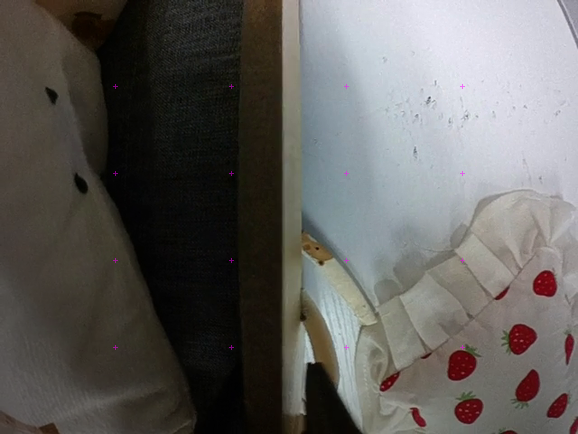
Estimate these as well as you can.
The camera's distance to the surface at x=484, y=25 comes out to 0.153 metres.
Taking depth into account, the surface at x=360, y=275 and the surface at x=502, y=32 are 0.195 metres apart.
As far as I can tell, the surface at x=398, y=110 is 0.166 metres from the camera.
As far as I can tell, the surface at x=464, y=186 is 0.163 metres from the camera.
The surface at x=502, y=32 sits 0.151 metres from the camera.
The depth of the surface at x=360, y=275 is 0.174 metres.
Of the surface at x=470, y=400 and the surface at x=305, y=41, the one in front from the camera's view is the surface at x=470, y=400.
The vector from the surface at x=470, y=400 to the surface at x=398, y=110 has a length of 0.167 metres.
